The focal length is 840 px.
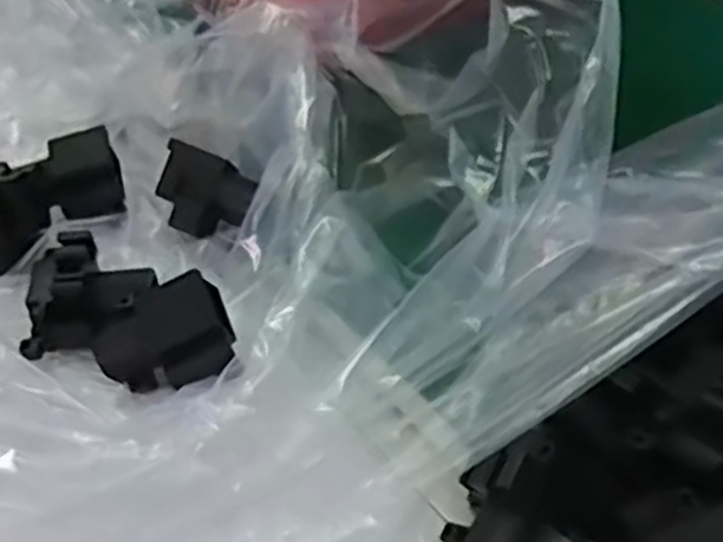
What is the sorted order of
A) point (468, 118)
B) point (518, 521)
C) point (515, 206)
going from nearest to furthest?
1. point (518, 521)
2. point (515, 206)
3. point (468, 118)

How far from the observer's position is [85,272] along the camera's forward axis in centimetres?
47.4

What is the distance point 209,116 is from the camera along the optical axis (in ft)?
1.970

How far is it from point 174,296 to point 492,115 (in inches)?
8.13

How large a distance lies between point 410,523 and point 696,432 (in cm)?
13.0

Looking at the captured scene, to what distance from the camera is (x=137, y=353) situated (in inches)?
17.38

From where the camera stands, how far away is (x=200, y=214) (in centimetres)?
50.9

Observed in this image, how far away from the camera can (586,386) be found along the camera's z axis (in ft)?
1.196

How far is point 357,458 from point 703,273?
17.3cm

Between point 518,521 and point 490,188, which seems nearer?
point 518,521

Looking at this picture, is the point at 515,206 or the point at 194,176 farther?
the point at 194,176

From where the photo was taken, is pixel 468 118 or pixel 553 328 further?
pixel 468 118

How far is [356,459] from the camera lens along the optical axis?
388mm

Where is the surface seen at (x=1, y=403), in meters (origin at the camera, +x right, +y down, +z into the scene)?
(-0.181, 0.067, 0.415)

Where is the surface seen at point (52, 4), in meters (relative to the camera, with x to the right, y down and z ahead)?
(-0.203, -0.172, 0.572)

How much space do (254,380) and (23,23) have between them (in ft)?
1.121

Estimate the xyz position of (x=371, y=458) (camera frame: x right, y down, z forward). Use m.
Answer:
(0.005, 0.088, 0.383)

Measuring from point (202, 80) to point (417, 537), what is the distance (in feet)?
1.129

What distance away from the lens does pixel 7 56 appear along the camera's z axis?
1.860 ft

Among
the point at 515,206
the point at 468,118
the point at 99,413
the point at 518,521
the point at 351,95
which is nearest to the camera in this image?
the point at 518,521

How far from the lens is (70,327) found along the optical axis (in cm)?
46.9

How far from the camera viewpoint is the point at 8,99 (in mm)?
559

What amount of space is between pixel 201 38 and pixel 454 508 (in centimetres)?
34.1
